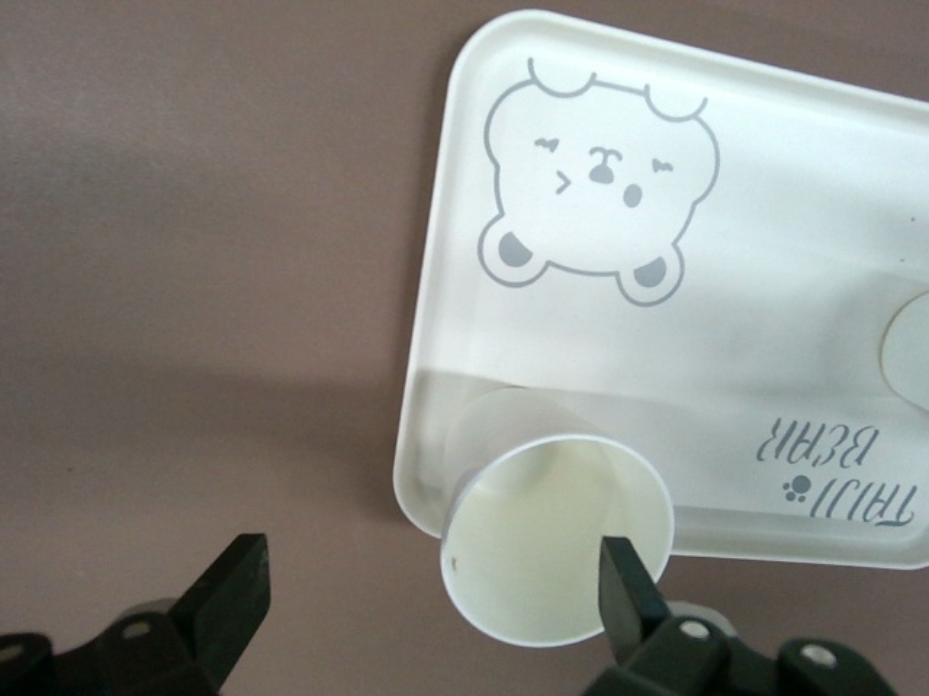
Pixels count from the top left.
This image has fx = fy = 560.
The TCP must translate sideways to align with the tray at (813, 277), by 17.1 centimetres right.
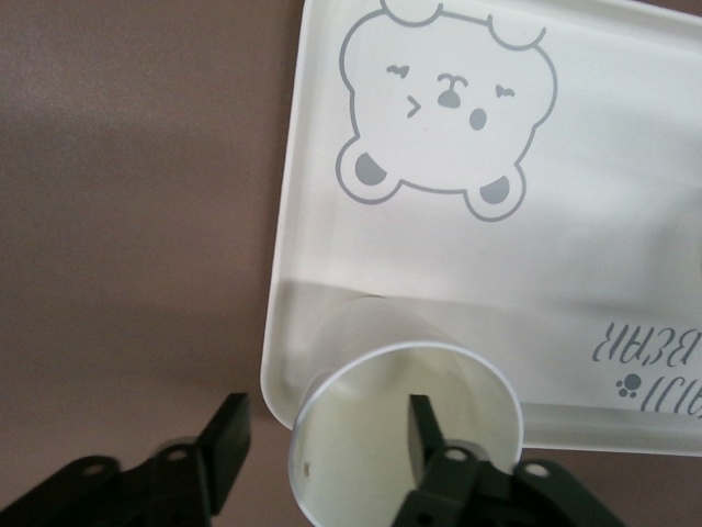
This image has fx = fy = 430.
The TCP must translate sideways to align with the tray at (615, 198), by 14.4 centimetres right.
